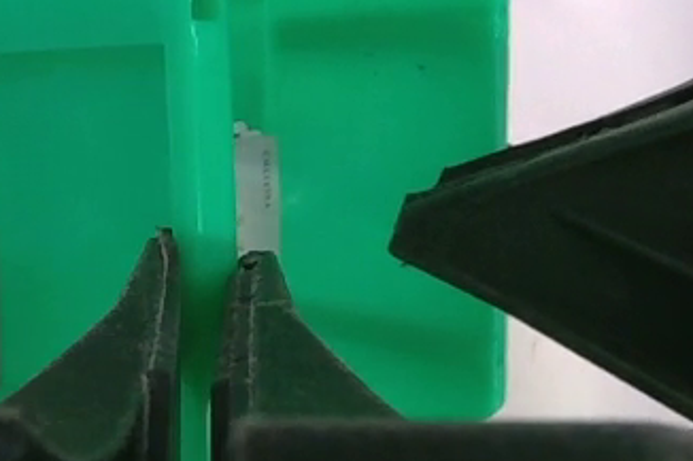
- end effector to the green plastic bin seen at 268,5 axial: 0.11 m
